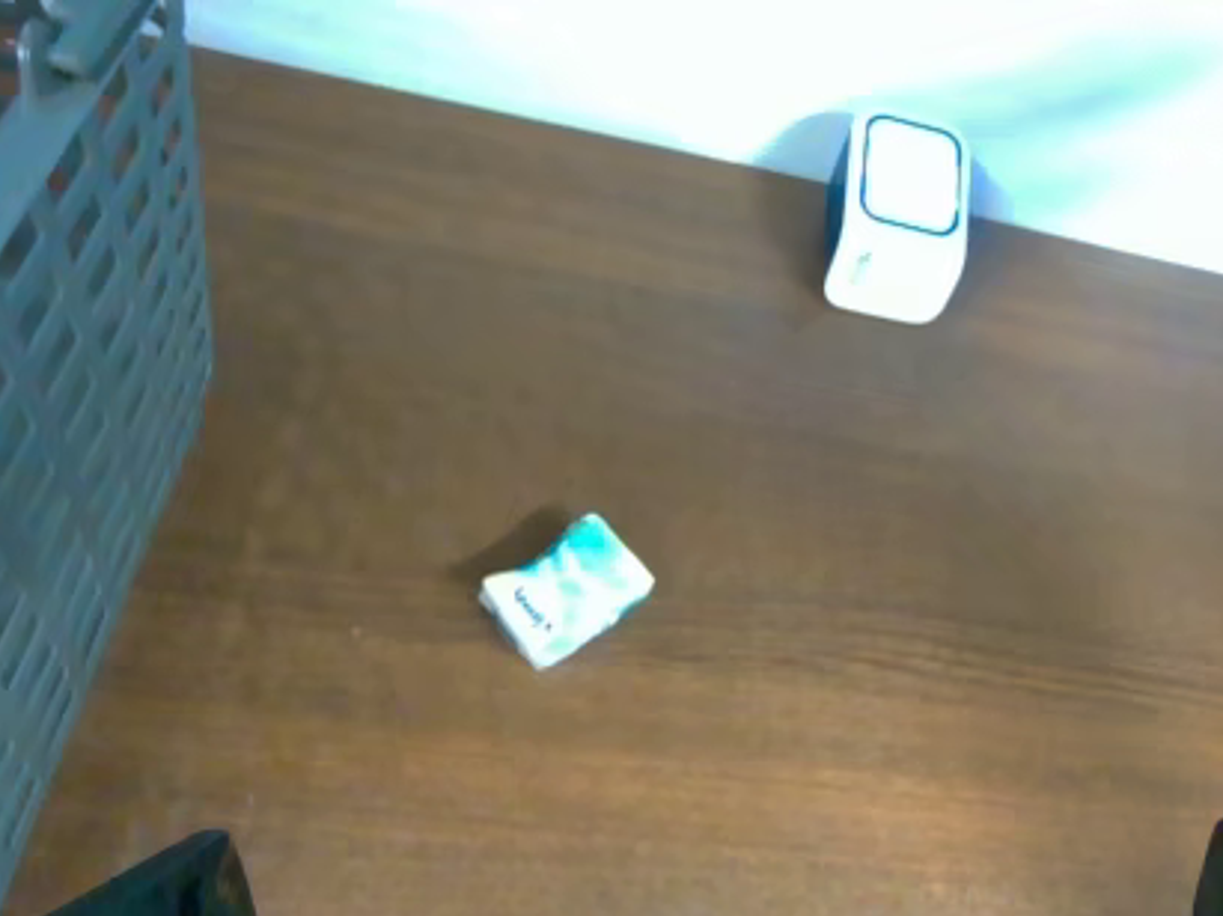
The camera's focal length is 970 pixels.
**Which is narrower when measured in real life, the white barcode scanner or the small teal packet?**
The small teal packet

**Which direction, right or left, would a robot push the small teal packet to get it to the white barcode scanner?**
Right

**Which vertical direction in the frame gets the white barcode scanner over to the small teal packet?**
Down

